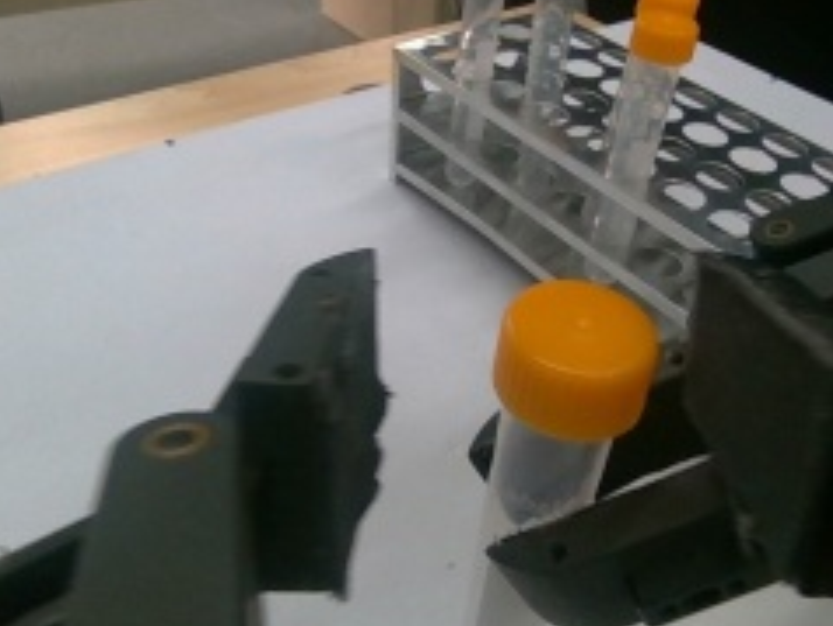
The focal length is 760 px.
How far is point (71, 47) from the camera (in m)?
2.013
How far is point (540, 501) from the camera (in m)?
0.109
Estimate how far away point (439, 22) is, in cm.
186.9
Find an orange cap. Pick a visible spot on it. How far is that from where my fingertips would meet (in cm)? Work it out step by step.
Where the fingertips would meet: at (527, 344), depth ≈ 11.2 cm
Orange cap: at (579, 340), depth ≈ 9.8 cm
Ahead = object depth − fingertip depth = 9.8 − 11.2 = -1.4 cm
Right of the fingertips ≈ 0.5 cm
Down from the fingertips ≈ -0.1 cm
Distance = √(ahead² + right² + down²) = √((-1.4)² + 0.5² + (-0.1)²) = 1.5 cm
